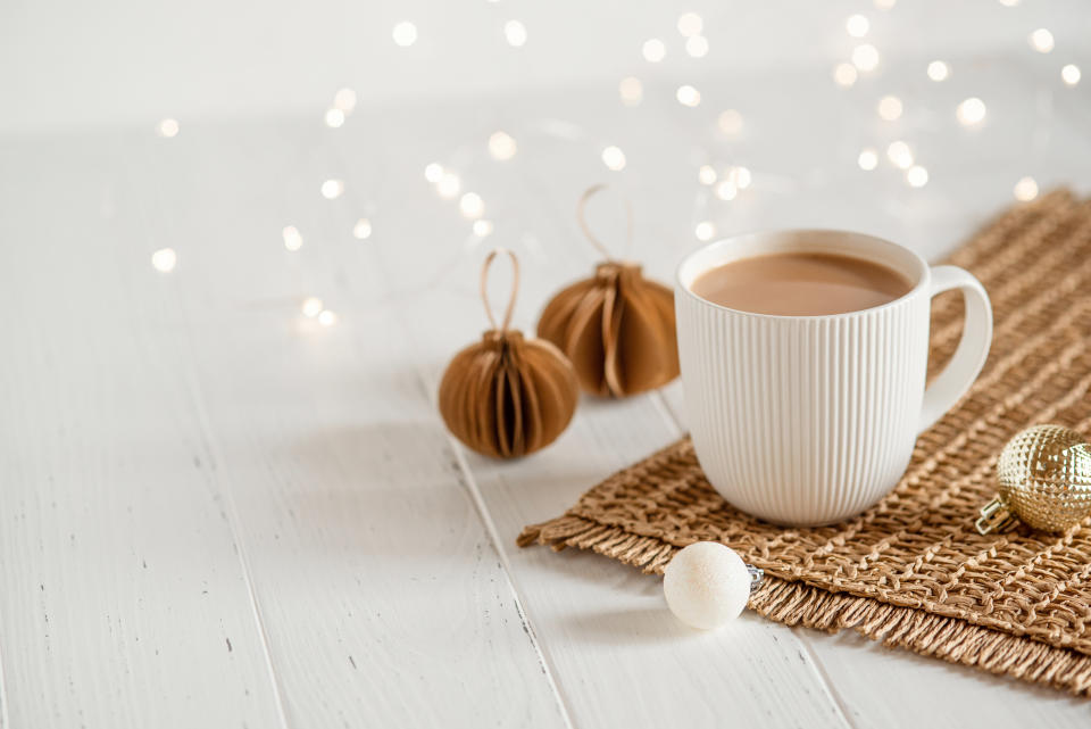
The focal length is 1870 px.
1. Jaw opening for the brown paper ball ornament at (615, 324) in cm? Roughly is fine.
5 cm
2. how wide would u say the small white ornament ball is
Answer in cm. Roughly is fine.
3 cm
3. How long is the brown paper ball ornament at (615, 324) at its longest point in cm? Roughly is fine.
8 cm
